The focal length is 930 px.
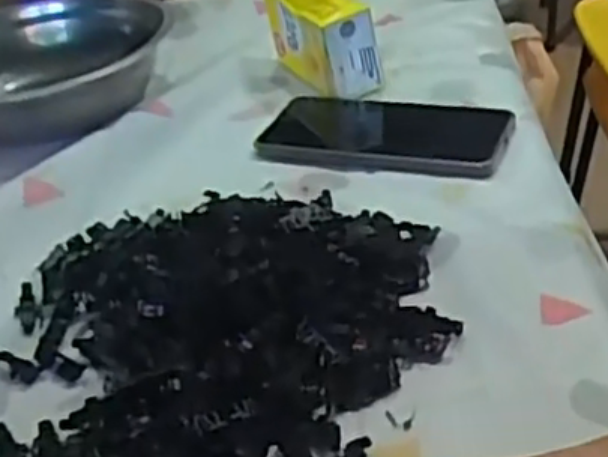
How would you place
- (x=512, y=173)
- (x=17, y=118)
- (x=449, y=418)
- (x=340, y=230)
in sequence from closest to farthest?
(x=449, y=418), (x=340, y=230), (x=512, y=173), (x=17, y=118)

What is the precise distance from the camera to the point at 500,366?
421 millimetres

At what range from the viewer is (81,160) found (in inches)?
24.14

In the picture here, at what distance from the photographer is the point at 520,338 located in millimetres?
433

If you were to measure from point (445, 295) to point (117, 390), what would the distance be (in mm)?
167

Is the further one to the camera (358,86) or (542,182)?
(358,86)

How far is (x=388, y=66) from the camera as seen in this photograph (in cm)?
72.7

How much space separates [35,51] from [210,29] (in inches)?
5.96

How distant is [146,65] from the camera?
72.8cm

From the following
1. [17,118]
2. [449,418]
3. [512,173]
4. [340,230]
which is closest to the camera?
[449,418]

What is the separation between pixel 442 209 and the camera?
528 mm

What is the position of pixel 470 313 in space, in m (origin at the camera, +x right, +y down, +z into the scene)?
(0.083, 0.042, 0.456)

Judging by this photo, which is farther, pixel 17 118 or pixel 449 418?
pixel 17 118

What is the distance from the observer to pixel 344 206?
0.545m

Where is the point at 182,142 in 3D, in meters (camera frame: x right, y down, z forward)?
(-0.083, -0.059, 0.638)

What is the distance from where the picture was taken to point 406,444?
15.48 inches

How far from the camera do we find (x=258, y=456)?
389 millimetres

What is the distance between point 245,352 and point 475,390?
0.350ft

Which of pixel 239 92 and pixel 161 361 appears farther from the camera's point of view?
pixel 239 92

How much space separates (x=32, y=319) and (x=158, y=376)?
0.114m

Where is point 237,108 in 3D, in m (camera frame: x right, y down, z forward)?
(-0.048, -0.087, 0.675)

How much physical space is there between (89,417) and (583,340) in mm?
230

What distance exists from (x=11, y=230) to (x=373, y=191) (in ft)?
0.718
